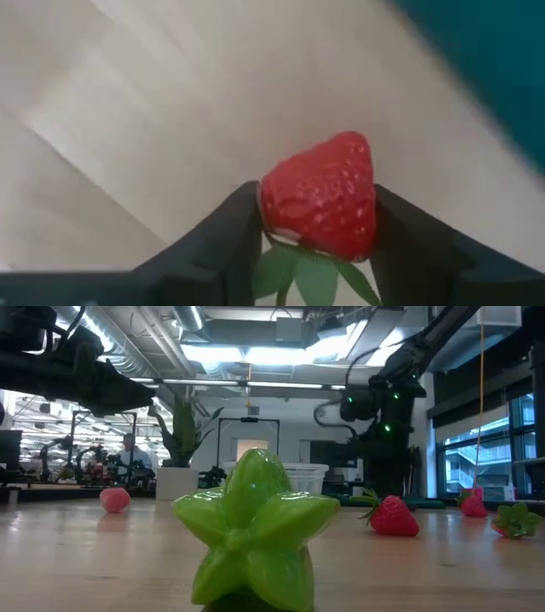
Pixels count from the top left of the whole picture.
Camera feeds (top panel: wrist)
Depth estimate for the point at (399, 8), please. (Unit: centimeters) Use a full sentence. The point at (399, 8) appears at a camera distance of 11.0 centimeters.
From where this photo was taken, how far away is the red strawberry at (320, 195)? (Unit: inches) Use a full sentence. The red strawberry at (320, 195) appears at a camera distance of 3.4 inches.
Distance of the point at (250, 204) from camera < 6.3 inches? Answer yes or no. Yes
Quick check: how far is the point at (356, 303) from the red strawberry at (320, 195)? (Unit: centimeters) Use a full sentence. The red strawberry at (320, 195) lies at a distance from the point at (356, 303) of about 6.6 centimeters.
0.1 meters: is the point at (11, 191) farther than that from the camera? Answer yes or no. Yes
